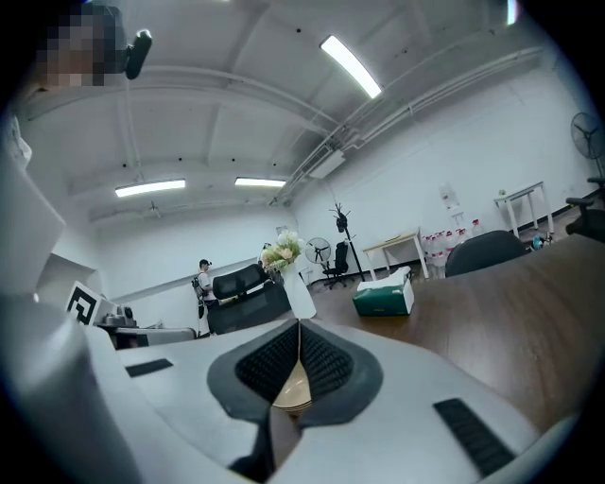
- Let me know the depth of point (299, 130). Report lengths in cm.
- roughly 236.6 cm
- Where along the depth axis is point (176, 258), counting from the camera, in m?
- roughly 2.428 m
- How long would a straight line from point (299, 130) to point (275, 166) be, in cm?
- roughly 107.5 cm
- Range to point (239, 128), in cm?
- roughly 185.4 cm
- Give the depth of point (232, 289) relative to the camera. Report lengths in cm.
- roughly 78.7 cm
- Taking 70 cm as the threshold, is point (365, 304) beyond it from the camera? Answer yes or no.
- no
